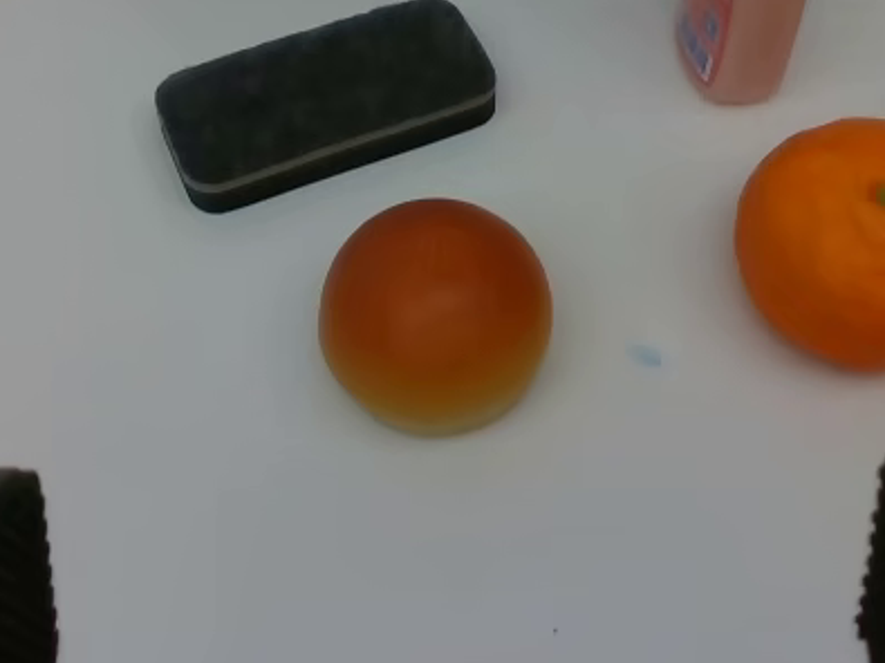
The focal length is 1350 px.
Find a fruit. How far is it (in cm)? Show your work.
Position in the image: (433, 312)
Opposite edges: (332, 264), (538, 367)
Apparent span = √((538 − 332)² + (367 − 264)²) = 230 px
Physical span ≈ 6.0 cm
Depth = focal length × physical span ÷ apparent span = 1350 × 6.0 ÷ 230 = 35.2 cm
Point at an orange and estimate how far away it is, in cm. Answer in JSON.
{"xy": [870, 245], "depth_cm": 35.1}
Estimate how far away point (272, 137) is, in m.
0.41
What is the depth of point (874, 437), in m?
0.37
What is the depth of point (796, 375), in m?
0.38
